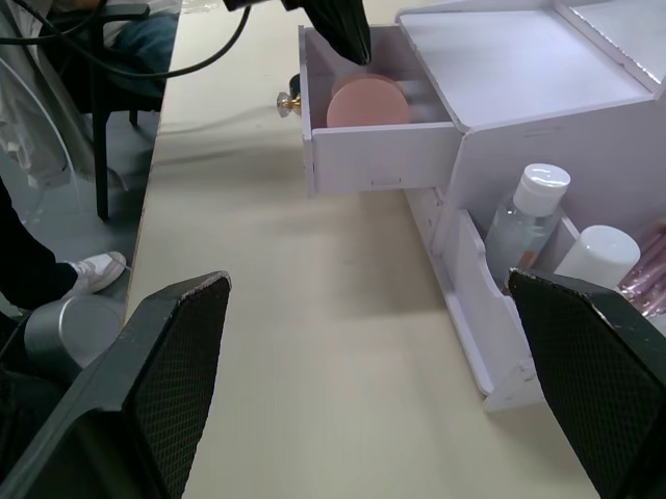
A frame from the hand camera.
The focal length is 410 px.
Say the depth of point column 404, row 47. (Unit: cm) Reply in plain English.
From where the picture was taken, point column 404, row 47 is about 32.8 cm away.
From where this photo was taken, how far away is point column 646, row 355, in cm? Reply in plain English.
Point column 646, row 355 sits 6.2 cm from the camera.
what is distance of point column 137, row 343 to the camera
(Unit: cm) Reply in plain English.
The camera sees point column 137, row 343 at a depth of 6.4 cm.
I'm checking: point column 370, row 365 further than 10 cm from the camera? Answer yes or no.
Yes.
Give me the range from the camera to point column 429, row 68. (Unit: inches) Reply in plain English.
The distance from the camera to point column 429, row 68 is 10.6 in.
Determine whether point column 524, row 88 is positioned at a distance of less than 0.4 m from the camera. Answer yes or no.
Yes.
